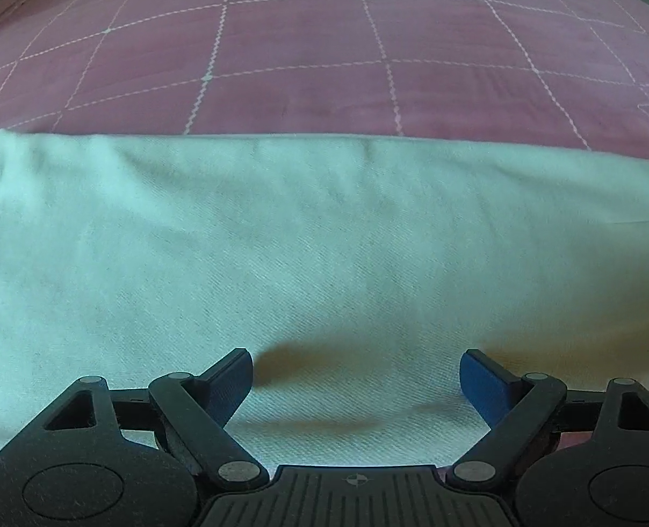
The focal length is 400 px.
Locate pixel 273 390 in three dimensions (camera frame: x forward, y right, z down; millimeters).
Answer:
(164, -22, 54)

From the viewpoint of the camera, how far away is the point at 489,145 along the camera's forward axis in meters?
0.24

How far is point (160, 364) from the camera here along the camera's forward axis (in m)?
0.17

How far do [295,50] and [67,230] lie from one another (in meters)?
0.24

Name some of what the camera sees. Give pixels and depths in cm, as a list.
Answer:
- pink checked bedspread (303, 49): 32.3 cm
- pale mint-white pants (331, 258): 19.9 cm

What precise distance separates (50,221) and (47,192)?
0.03 meters

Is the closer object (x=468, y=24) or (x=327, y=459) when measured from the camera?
(x=327, y=459)

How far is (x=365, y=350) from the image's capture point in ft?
0.56

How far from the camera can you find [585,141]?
0.25 metres

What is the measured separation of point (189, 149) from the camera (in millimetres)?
242

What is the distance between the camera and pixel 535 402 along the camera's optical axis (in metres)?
0.08

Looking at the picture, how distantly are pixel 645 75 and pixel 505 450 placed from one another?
0.49 meters

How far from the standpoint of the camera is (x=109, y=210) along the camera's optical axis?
8.70 inches

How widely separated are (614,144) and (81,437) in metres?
0.36

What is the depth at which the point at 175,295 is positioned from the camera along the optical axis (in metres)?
0.19

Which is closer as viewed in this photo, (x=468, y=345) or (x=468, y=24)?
(x=468, y=345)

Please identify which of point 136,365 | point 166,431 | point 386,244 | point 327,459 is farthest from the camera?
point 386,244

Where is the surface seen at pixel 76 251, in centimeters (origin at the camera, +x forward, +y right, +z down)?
(20.5, -14.7, -0.7)
